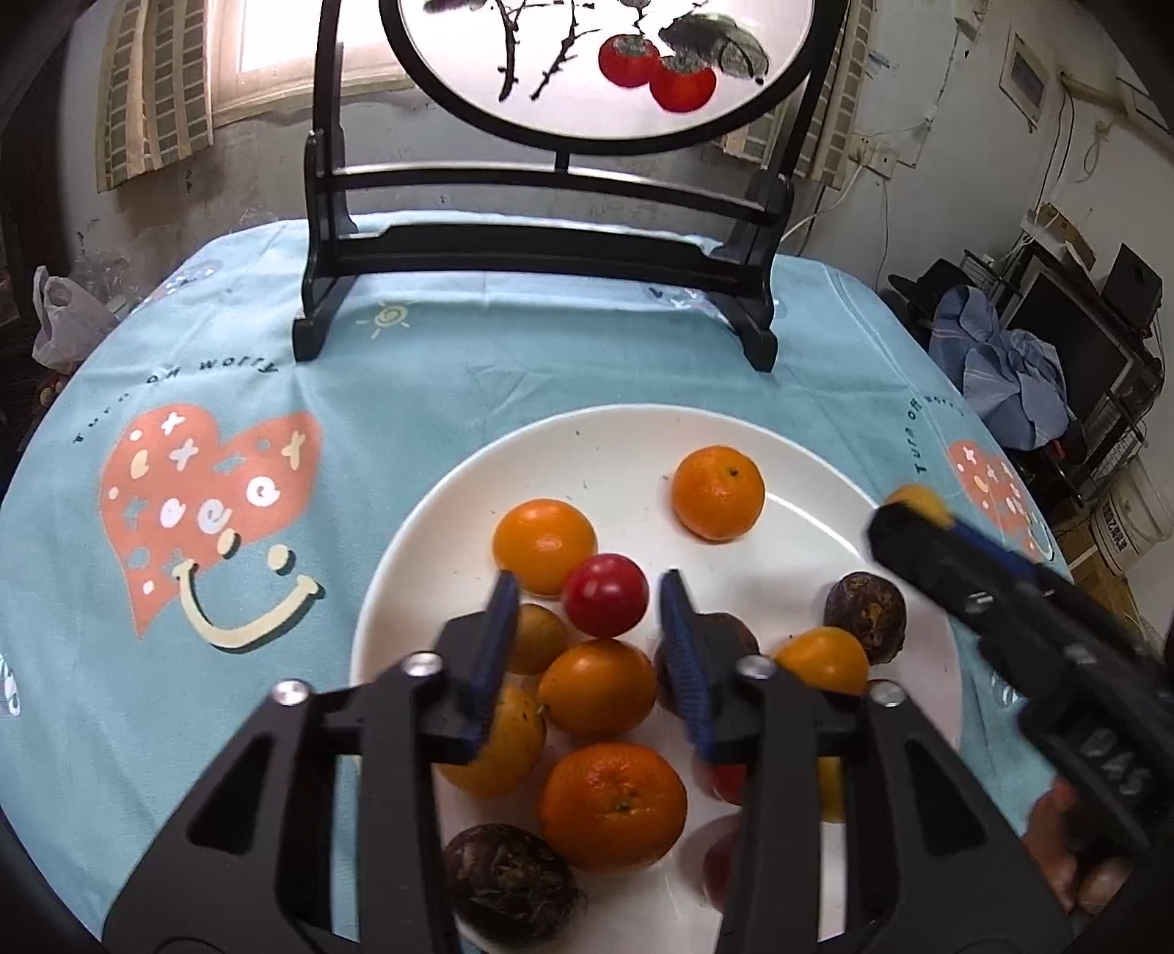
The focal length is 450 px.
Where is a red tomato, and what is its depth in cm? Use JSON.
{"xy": [605, 591], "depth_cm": 13.0}
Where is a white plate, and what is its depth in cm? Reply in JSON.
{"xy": [609, 461], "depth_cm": 21.7}
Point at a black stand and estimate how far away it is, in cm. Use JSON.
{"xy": [735, 273], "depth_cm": 34.9}
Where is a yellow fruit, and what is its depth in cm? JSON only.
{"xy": [507, 759], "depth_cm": 10.7}
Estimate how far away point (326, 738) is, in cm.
6.1
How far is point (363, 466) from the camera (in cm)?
20.2
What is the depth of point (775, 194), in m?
0.287
